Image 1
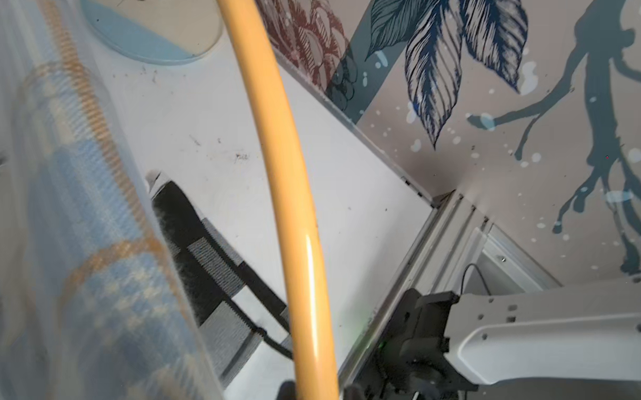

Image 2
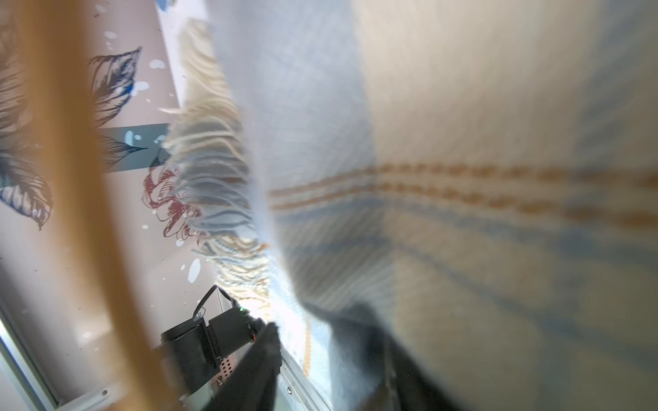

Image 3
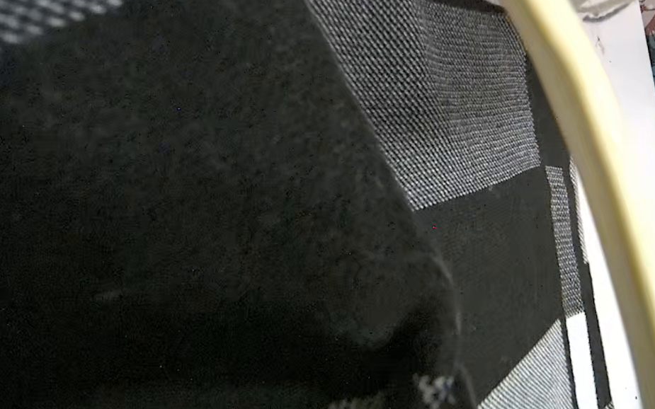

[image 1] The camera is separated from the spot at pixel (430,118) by 23.7 in.
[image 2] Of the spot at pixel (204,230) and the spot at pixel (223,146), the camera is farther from the spot at pixel (204,230).
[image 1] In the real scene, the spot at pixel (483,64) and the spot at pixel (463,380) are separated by 15.6 in, point to point.
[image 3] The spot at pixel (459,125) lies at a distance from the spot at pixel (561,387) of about 5.6 in.
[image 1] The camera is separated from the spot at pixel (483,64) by 19.9 in.
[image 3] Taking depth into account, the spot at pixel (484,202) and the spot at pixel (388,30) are 3.3 in apart.
